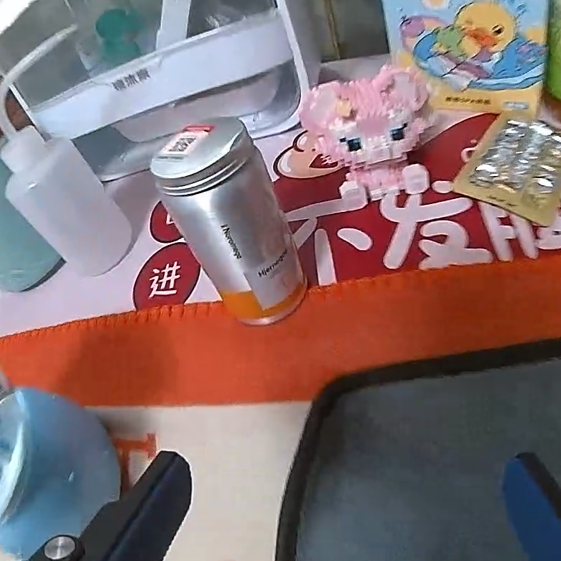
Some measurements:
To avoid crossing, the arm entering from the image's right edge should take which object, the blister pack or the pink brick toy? The blister pack
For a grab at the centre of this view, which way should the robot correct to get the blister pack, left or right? Right
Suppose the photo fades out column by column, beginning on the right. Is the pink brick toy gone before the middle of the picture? Yes
